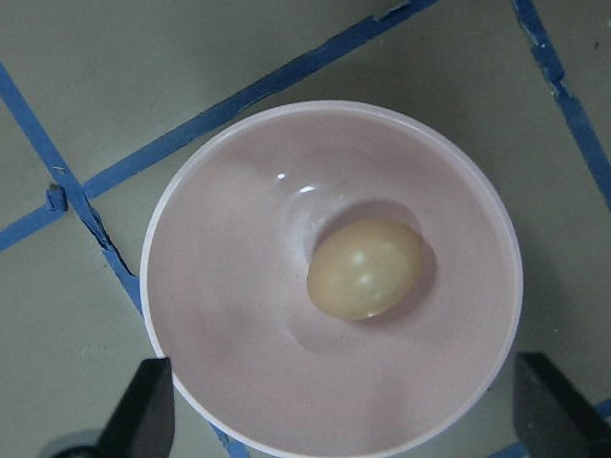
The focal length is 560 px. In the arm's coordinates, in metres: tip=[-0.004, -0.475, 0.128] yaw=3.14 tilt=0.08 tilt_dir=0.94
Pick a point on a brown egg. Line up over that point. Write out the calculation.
Brown egg: at (366, 267)
Spot straight below the gripper: (333, 262)
Error right in the image ~ 0.015 m
Error up in the image ~ -0.002 m
Image right, in the arm's axes = (cos(yaw), sin(yaw)) = (cos(3.14), sin(3.14)) = (-1.000, 0.002)
Image up, in the arm's axes = (-sin(yaw), cos(yaw)) = (-0.002, -1.000)
Move = error right * image right + error up * image up = 0.015 * (-1.000, 0.002) + (-0.002) * (-0.002, -1.000) = (-0.015, 0.002) m
Goal = tip + move = (-0.004, -0.475) + (-0.015, 0.002) = (-0.019, -0.473) m
Distance to move = sqrt((-0.015)**2 + 0.002**2) = 0.015 m
Lined up to begin with (within 0.02 m)? 0.015 < 0.02, so yes
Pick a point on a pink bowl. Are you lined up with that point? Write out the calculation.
Pink bowl: at (298, 382)
Spot straight below the gripper: (333, 262)
Error right in the image ~ -0.016 m
Error up in the image ~ -0.058 m
Image right, in the arm's axes = (cos(yaw), sin(yaw)) = (cos(3.14), sin(3.14)) = (-1.000, 0.002)
Image up, in the arm's axes = (-sin(yaw), cos(yaw)) = (-0.002, -1.000)
Move = error right * image right + error up * image up = -0.016 * (-1.000, 0.002) + (-0.058) * (-0.002, -1.000) = (0.016, 0.058) m
Goal = tip + move = (-0.004, -0.475) + (0.016, 0.058) = (0.012, -0.417) m
Distance to move = sqrt(0.016**2 + 0.058**2) = 0.060 m
Lined up (within 0.02 m)? 0.060 >= 0.02, so no
